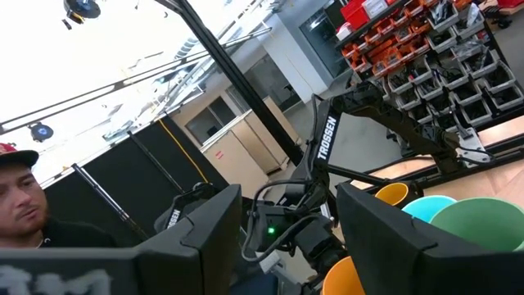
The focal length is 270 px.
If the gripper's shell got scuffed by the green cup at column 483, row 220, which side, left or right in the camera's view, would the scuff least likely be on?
left
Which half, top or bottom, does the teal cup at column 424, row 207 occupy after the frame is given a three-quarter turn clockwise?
top
